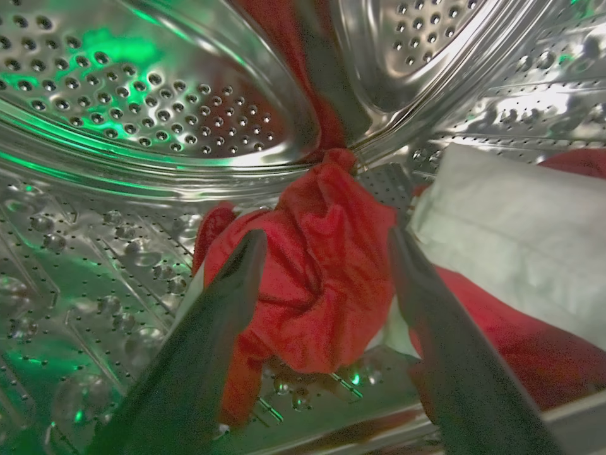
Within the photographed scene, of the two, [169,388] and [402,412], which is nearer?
[169,388]

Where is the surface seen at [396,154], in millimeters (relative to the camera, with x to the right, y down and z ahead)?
(110, -87, 358)

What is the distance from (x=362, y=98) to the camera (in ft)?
1.10

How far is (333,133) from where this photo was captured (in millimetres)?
364

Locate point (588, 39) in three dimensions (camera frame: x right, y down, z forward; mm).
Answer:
(234, -155, 221)

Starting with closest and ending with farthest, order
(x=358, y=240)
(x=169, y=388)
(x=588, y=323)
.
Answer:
1. (x=169, y=388)
2. (x=588, y=323)
3. (x=358, y=240)

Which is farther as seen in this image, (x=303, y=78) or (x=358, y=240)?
(x=303, y=78)

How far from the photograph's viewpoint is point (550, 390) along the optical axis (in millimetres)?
130

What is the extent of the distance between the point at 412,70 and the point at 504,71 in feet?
0.30

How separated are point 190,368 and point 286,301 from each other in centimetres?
16.1

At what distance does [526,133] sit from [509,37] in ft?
0.31

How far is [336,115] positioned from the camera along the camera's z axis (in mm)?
349

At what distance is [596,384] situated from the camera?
4.62 inches

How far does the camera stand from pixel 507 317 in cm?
17.4

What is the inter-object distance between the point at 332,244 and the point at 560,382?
0.522 feet

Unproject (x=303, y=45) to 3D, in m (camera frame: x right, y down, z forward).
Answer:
(0.000, -0.171, 0.285)

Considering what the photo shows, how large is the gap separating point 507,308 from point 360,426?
108mm

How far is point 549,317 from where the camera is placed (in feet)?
0.51

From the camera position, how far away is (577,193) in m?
0.15

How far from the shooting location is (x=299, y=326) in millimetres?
219

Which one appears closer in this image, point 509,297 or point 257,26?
point 509,297

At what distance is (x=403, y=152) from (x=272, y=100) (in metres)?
0.16

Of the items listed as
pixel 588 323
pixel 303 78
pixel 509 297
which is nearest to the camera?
pixel 588 323
